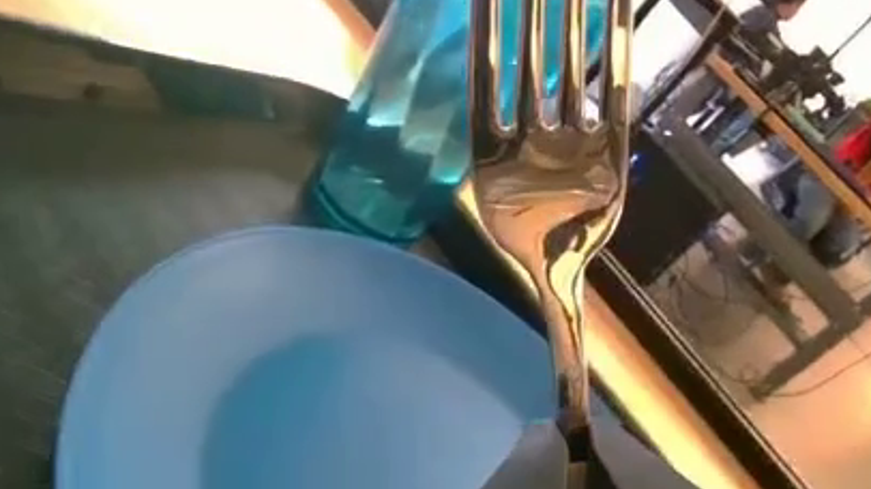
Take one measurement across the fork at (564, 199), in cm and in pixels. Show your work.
True span ≈ 2.3 cm
Edges: (474, 196), (622, 201)
Span in the image = √((622 − 474)² + (201 − 196)²) = 148 px
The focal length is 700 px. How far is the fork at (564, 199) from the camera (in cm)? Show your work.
Distance from the camera = focal length × true span / span in the image = 700 × 2.3 / 148 = 10.9 cm
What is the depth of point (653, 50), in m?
3.843
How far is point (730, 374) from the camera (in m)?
3.006
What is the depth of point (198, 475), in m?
0.204
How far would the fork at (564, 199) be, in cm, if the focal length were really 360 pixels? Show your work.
Distance from the camera = focal length × true span / span in the image = 360 × 2.3 / 148 = 5.6 cm
